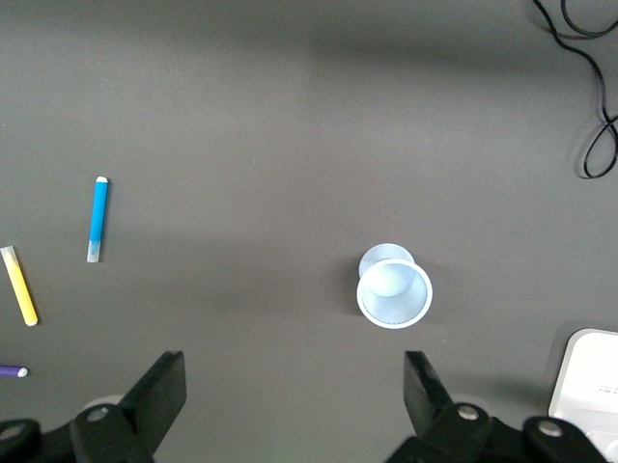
For this image, determine the depth of the surface at <464, 54>. Give it in m.
Answer: 0.485 m
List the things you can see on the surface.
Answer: Cup, three markers, black cable, white object
In this picture, how far from the camera is the blue cup seen at <394, 294> (m)?
Answer: 0.542 m
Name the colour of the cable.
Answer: The cable is black.
Is the surface at <191, 321> in front of the surface at <153, 15>, as seen from the camera?
Answer: no
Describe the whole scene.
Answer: A pale cup lies on its side on a plain grey surface, with a few coloured markers off to the left. A looped cable is in the top right corner and part of a white object with rounded corners shows at the lower right. The dark gripper fingers reach in from the bottom edge.
Not the pixel distance, the real one: how far is the surface at <153, 15> from the blue cup seen at <394, 294> (m)?
Answer: 0.511 m
